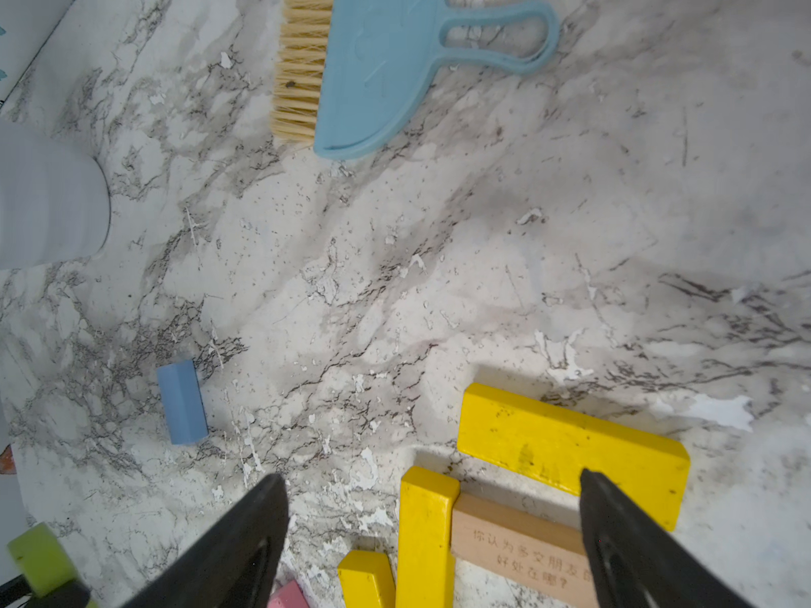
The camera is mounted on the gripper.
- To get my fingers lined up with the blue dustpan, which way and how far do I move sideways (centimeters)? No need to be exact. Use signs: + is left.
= 2
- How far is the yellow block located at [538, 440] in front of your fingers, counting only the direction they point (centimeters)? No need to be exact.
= 5
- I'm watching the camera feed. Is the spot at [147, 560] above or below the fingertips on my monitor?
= below
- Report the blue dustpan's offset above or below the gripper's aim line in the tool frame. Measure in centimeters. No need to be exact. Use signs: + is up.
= 12
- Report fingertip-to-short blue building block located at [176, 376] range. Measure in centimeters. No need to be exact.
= 26
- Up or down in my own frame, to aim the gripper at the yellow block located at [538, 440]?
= down
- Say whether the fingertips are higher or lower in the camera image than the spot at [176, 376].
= lower
